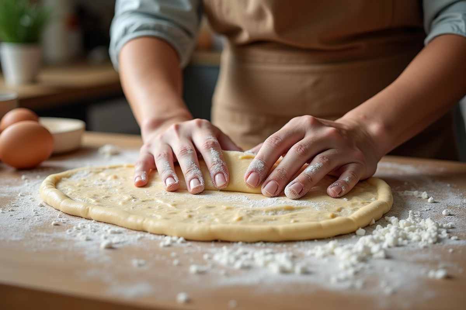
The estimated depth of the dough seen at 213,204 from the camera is 74.3 cm.
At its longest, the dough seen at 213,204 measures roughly 35.0 cm.
